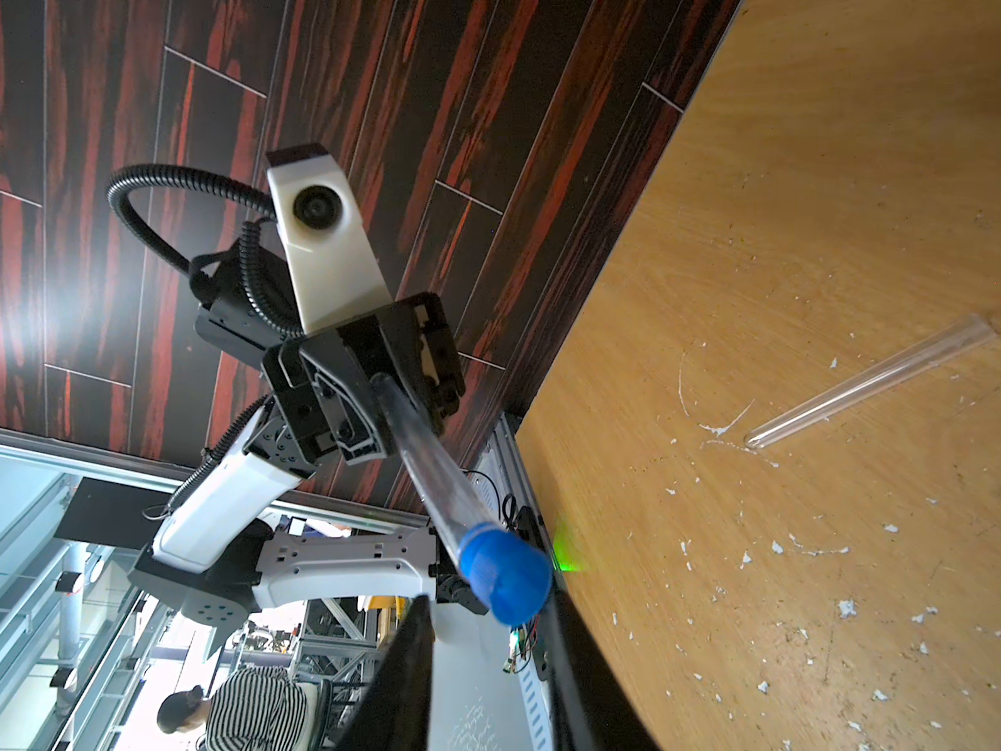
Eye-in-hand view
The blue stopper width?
1.6 cm

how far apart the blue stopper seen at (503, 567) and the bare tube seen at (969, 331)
31.9 cm

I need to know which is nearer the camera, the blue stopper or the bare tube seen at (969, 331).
The blue stopper

